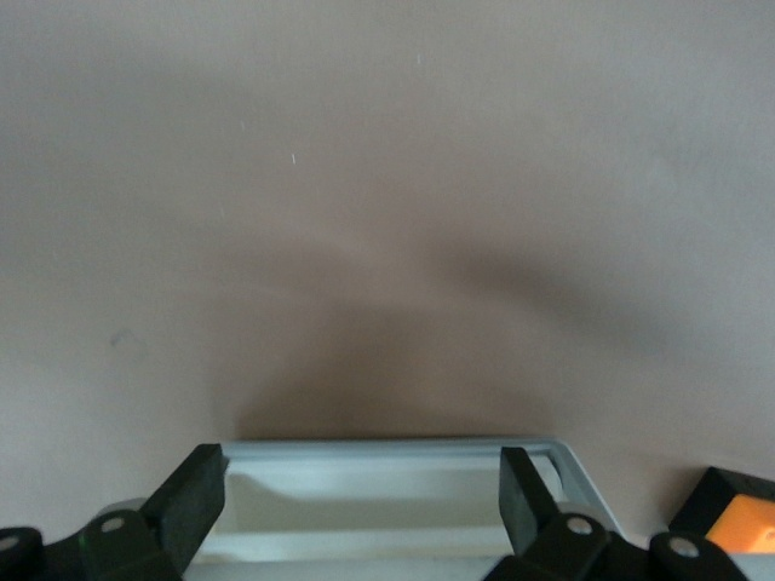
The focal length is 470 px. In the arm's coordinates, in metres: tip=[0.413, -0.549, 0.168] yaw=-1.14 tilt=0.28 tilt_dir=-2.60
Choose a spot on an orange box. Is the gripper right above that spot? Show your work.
Orange box: pixel (740, 539)
Spot straight below the gripper: (367, 295)
Gap right in the picture: about 0.286 m
Gap up in the picture: about -0.199 m
Picture right, in the arm's axes = (cos(yaw), sin(yaw)) = (cos(-1.14), sin(-1.14)) = (0.418, -0.909)
Picture up, in the arm's axes = (-sin(yaw), cos(yaw)) = (0.909, 0.418)
Move = gap right * picture right + gap up * picture up = 0.286 * (0.418, -0.909) + (-0.199) * (0.909, 0.418) = (-0.061, -0.343) m
Goal = tip + move = (0.413, -0.549) + (-0.061, -0.343) = (0.352, -0.892) m
Distance to move = sqrt((-0.061)^2 + (-0.343)^2) = 0.348 m
Lined up (within 0.02 m)? 0.348 >= 0.02, so no
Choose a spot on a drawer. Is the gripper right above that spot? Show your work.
Drawer: pixel (400, 454)
Spot straight below the gripper: (367, 295)
Gap right in the picture: about 0.020 m
Gap up in the picture: about -0.128 m
Picture right, in the arm's axes = (cos(yaw), sin(yaw)) = (cos(-1.14), sin(-1.14)) = (0.418, -0.909)
Picture up, in the arm's axes = (-sin(yaw), cos(yaw)) = (0.909, 0.418)
Move = gap right * picture right + gap up * picture up = 0.020 * (0.418, -0.909) + (-0.128) * (0.909, 0.418) = (-0.108, -0.072) m
Goal = tip + move = (0.413, -0.549) + (-0.108, -0.072) = (0.305, -0.621) m
Distance to move = sqrt((-0.108)^2 + (-0.072)^2) = 0.130 m
Lined up (within 0.02 m)? 0.130 >= 0.02, so no
